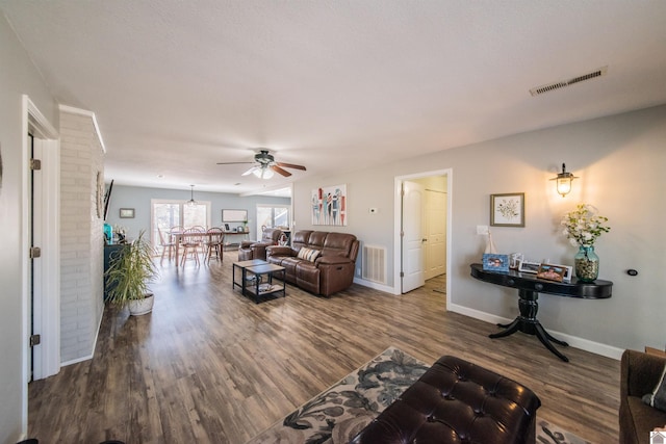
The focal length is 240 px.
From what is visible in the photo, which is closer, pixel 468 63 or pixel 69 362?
pixel 468 63

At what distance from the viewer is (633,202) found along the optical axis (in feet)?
7.41

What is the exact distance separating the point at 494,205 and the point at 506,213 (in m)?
0.17

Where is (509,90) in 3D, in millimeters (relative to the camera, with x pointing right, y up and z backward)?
(1426, 1060, -1931)

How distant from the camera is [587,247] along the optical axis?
2330mm

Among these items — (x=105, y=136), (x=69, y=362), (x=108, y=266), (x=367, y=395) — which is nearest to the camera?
(x=367, y=395)

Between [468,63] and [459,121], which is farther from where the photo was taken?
[459,121]

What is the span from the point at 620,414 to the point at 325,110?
282 cm

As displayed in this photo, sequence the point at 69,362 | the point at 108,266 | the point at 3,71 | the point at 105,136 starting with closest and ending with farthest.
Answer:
the point at 3,71 < the point at 69,362 < the point at 105,136 < the point at 108,266

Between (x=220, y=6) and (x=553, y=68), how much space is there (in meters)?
2.12

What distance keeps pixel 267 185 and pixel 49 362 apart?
5.68 meters

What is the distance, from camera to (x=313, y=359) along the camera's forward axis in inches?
90.4

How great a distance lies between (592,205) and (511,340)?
5.42ft

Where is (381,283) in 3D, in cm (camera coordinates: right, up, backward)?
(91, -115, -448)

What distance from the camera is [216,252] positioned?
716 cm

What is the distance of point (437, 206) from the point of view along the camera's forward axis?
17.4ft

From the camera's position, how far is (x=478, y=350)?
8.02 ft

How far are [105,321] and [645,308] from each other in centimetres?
588

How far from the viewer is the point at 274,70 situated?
1683 millimetres

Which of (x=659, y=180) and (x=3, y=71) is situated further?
(x=659, y=180)

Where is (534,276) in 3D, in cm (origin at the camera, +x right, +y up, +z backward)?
(211, -57, -251)

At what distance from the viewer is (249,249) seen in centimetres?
659

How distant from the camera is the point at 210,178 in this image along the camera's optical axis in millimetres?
5980
